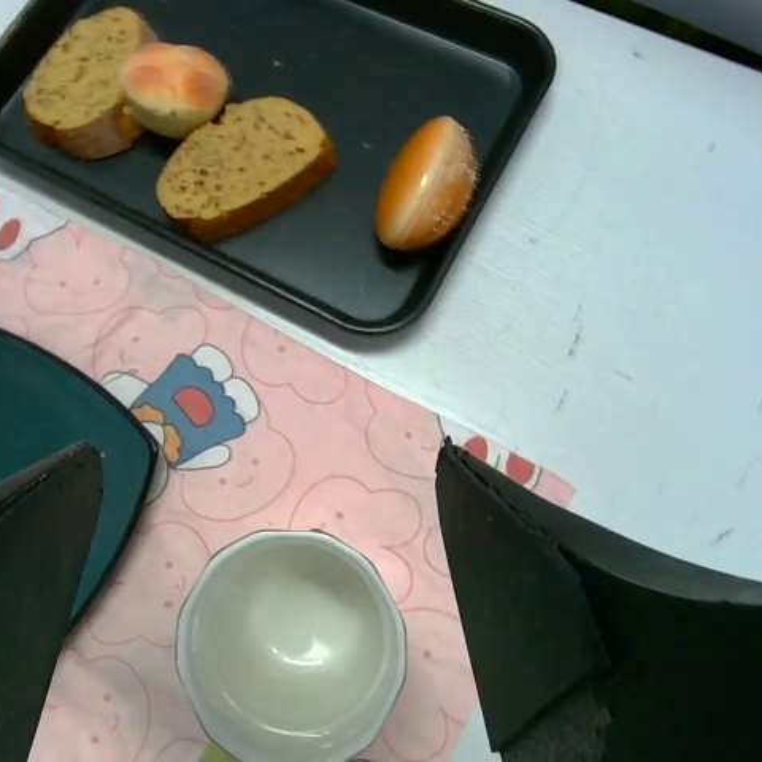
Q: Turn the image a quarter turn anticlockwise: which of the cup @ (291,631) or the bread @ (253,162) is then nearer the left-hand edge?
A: the bread
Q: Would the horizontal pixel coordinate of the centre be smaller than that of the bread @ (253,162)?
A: no
